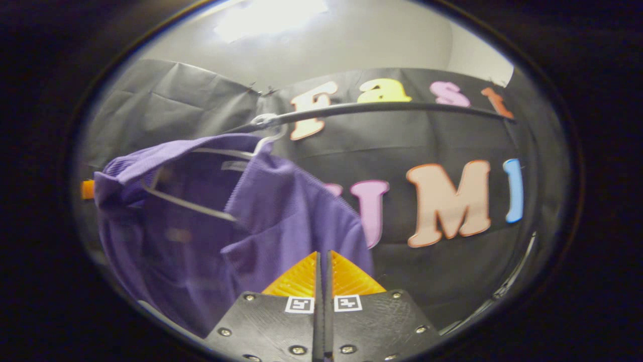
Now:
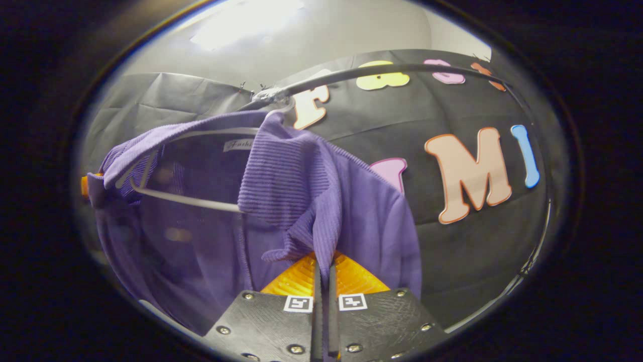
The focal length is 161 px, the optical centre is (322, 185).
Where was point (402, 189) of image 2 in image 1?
[380, 210]
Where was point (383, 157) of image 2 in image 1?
[367, 177]
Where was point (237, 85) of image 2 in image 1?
[246, 85]
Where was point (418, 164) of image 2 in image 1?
[399, 188]
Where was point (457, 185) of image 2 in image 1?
[432, 213]
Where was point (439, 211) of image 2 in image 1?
[410, 235]
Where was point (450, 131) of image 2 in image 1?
[437, 161]
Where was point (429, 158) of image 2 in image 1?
[409, 185]
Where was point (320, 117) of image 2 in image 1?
[317, 130]
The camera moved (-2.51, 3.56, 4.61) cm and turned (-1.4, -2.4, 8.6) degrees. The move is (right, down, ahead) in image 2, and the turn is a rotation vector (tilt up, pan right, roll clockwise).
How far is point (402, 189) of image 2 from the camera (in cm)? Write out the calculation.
Same point in image 1: (380, 210)
Lens distortion: too large to triangulate
Depth by eye ≈ 43.9 cm
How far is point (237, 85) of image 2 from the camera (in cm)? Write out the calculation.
Same point in image 1: (246, 85)
Lens distortion: too large to triangulate
Depth by eye ≈ 73.9 cm
